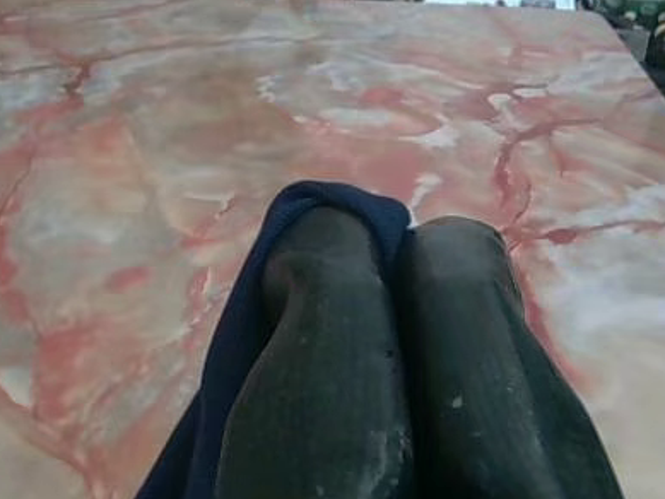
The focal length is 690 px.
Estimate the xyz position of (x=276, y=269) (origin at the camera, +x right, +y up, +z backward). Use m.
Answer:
(-0.007, -0.003, -0.090)

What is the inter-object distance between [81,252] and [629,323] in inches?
10.89

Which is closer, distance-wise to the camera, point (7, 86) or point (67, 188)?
point (67, 188)

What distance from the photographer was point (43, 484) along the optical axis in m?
0.247

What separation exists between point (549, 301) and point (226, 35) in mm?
504

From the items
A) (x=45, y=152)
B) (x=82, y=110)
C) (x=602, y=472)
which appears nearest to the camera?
(x=602, y=472)

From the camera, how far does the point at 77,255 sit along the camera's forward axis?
14.42 inches

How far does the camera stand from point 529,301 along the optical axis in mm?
335

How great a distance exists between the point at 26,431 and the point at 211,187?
19.9 cm

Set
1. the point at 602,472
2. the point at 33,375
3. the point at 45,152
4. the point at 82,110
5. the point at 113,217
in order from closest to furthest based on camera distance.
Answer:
1. the point at 602,472
2. the point at 33,375
3. the point at 113,217
4. the point at 45,152
5. the point at 82,110

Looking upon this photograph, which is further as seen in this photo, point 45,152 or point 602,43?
point 602,43

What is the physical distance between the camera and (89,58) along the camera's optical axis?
0.652 meters

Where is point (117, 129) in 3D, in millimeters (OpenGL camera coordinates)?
(-158, 88, -509)

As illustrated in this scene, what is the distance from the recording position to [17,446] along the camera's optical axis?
26.1cm

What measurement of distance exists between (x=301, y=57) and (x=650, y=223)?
36.6 centimetres

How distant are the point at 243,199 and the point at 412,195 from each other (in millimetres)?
102

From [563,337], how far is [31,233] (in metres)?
0.285

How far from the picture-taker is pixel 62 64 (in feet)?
2.091

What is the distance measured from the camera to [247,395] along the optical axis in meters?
0.070

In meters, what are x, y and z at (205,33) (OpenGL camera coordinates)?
(-0.131, 0.225, -0.718)

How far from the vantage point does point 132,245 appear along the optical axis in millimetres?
376

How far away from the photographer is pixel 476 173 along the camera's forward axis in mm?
447

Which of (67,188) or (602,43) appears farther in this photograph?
(602,43)
